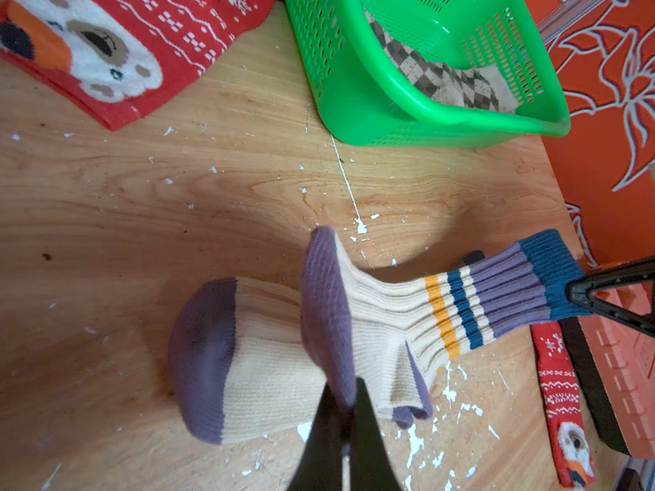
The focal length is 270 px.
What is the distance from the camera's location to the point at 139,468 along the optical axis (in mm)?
132

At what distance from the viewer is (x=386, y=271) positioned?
23.7cm

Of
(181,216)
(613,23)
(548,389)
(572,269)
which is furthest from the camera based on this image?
(613,23)

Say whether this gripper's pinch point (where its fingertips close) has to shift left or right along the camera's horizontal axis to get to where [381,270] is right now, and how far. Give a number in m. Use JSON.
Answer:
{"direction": "right", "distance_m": 0.042}

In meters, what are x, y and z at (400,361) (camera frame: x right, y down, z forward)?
(0.048, 0.069, 0.177)

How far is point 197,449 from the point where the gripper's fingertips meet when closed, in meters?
0.096

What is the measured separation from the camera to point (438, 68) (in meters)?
0.307

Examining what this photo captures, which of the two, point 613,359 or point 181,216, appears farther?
point 613,359

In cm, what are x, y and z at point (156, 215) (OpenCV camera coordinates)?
(-9.5, -1.6, 16.0)

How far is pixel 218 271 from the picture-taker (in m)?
0.169

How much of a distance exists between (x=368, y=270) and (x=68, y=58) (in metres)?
0.216

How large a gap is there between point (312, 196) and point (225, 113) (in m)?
0.082

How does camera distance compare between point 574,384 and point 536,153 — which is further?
point 536,153

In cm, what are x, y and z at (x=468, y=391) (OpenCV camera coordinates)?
(13.1, 12.6, 25.1)

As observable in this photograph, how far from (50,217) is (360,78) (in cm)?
17.8

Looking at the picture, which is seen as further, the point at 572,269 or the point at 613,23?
the point at 613,23

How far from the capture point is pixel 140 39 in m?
0.172

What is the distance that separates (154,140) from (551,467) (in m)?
0.457

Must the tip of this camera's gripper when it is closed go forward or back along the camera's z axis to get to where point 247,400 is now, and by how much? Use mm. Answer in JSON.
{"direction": "forward", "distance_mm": 52}

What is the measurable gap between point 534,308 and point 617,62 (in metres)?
0.600

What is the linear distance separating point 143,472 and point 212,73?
0.222 meters

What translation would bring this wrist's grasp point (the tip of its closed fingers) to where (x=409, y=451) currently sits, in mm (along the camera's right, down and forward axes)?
(55, 93, 106)

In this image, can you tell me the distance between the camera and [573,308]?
225 mm

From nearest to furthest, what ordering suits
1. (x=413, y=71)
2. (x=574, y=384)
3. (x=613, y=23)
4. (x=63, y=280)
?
(x=63, y=280) < (x=413, y=71) < (x=574, y=384) < (x=613, y=23)

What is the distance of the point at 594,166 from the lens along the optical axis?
53.1 cm

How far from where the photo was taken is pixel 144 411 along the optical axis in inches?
5.40

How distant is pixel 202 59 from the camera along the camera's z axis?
7.39 inches
